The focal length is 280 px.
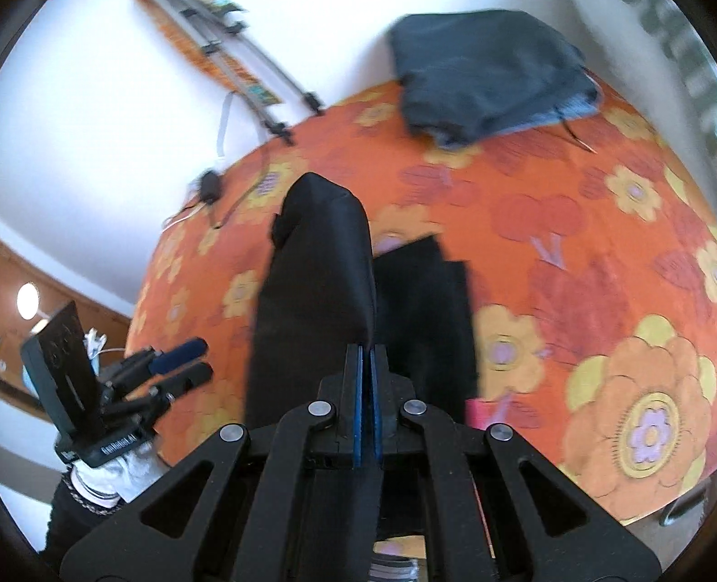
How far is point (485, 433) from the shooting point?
6.7 centimetres

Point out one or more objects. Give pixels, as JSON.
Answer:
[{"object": "black pants", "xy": [314, 290]}]

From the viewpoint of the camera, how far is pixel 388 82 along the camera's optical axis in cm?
42.1

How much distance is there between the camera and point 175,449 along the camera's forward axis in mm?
309

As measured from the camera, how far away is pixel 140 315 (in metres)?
0.572

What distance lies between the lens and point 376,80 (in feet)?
1.377

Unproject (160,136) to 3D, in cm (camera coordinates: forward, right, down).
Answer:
(43.4, -43.9, -34.0)

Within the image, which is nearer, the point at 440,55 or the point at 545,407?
the point at 545,407

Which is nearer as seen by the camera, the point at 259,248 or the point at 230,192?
the point at 259,248

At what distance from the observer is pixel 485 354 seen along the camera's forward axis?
0.183 meters

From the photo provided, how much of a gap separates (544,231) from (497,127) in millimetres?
119

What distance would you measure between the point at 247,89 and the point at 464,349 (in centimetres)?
54.0

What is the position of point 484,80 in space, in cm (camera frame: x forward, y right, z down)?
(20.7, 13.1, -21.8)

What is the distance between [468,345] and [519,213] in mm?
123

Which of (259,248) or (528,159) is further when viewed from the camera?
(259,248)

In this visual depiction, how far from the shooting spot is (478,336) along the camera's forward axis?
0.626 feet

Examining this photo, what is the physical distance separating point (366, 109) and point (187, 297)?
0.458 metres

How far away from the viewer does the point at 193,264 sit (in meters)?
0.481
